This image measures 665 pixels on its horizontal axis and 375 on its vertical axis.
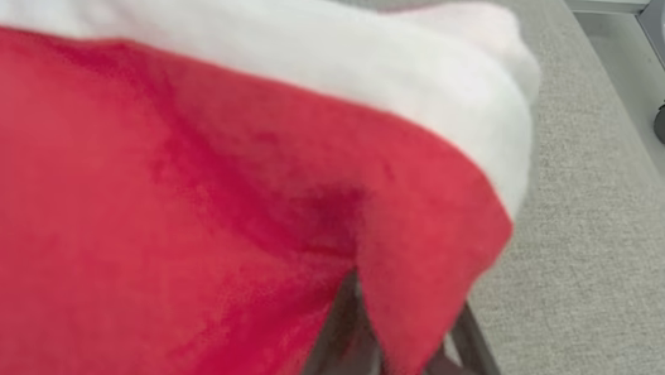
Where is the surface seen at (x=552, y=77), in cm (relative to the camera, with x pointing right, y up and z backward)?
(9.6, 4.8, -26.9)

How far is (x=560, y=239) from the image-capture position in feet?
0.705

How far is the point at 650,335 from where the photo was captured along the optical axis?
0.204 meters

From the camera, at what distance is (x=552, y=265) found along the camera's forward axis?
207mm

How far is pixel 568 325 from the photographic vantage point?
0.196 meters

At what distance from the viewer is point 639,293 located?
0.699 ft

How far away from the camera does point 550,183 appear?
0.752ft

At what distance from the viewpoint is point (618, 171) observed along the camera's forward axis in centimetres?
24.8

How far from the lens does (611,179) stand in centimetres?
24.3

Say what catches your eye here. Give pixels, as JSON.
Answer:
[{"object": "white band", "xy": [201, 27]}]
